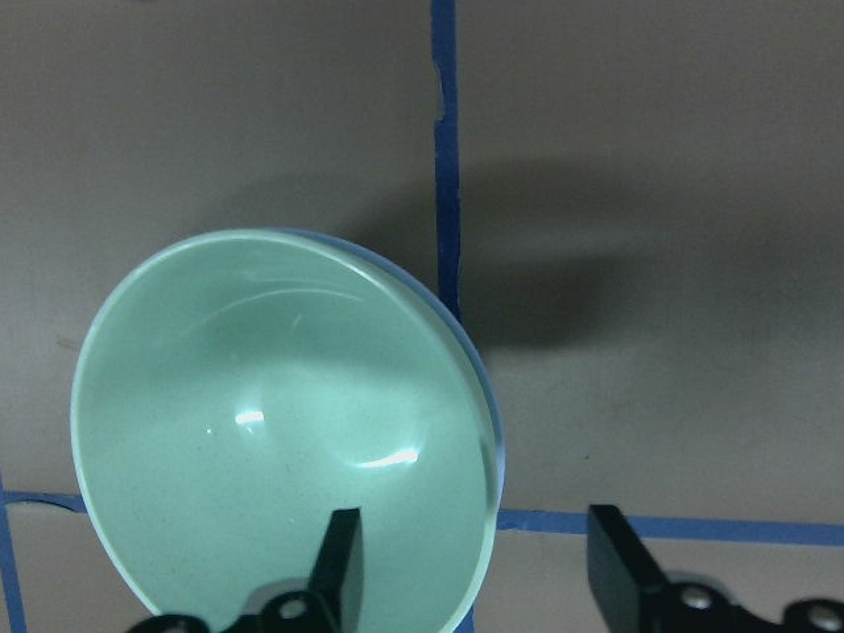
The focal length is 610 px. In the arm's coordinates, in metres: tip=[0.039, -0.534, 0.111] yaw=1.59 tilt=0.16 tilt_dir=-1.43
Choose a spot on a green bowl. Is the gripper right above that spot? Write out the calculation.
Green bowl: pixel (271, 381)
Where the gripper would land: (483, 481)
Offset right in the picture ~ -0.097 m
Offset up in the picture ~ 0.018 m
Picture right, in the arm's axes = (cos(yaw), sin(yaw)) = (cos(1.59), sin(1.59)) = (-0.019, 1.000)
Picture up, in the arm's axes = (-sin(yaw), cos(yaw)) = (-1.000, -0.019)
Move = offset right * picture right + offset up * picture up = -0.097 * (-0.019, 1.000) + 0.018 * (-1.000, -0.019) = (-0.016, -0.097) m
New position = tip + move = (0.039, -0.534) + (-0.016, -0.097) = (0.023, -0.631) m
Length of the move = sqrt((-0.016)**2 + (-0.097)**2) = 0.098 m
Lined up (within 0.02 m)? 0.098 >= 0.02, so no
